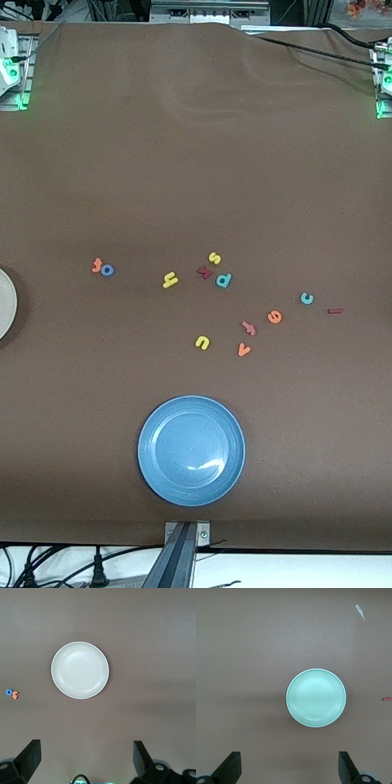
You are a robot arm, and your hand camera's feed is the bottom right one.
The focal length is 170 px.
<question>How far should the end effector advance along its axis to be level with the green plate seen at (315,698)? No need to be exact.</question>
<answer>41 cm</answer>
<question>Please give the horizontal and the vertical move that line up the jaws with the green plate seen at (315,698). No need to be exact.</question>
<answer>right by 6 cm and up by 1 cm</answer>
